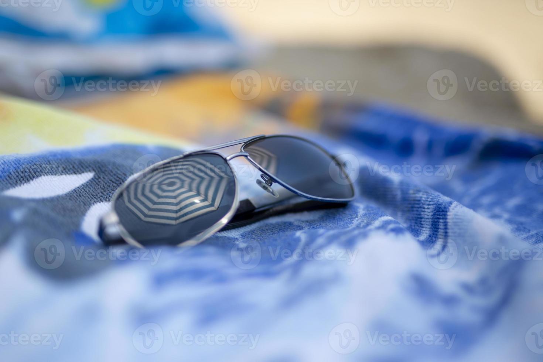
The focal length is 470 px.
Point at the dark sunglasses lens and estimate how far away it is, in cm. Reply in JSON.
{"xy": [177, 200], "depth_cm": 22.7}
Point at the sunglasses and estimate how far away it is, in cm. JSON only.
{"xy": [214, 191], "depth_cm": 24.0}
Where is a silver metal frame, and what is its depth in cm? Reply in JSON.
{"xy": [234, 206], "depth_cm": 23.6}
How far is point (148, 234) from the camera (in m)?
0.21
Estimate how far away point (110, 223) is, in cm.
20.5
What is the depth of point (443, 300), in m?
0.20
